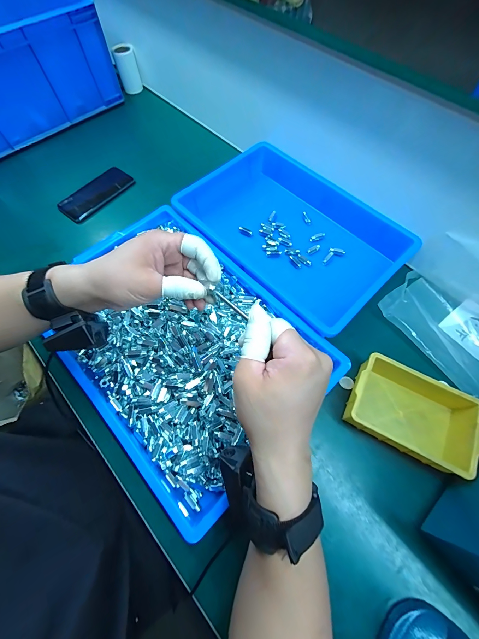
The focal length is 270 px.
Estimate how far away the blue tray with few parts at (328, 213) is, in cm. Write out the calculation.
Opposite edges: (224, 164), (376, 292)
Physical size across the view ≈ 35.9 cm
Size in the image = √((376 − 224)² + (292 − 164)²) = 199 px
Depth = focal length × physical size / size in the image = 270 × 35.9 / 199 = 48.7 cm
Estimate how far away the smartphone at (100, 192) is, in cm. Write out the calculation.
Opposite edges: (64, 216), (127, 173)
Physical size across the view ≈ 16.0 cm
Size in the image = √((127 − 64)² + (216 − 173)²) = 76 px
Depth = focal length × physical size / size in the image = 270 × 16.0 / 76 = 56.8 cm
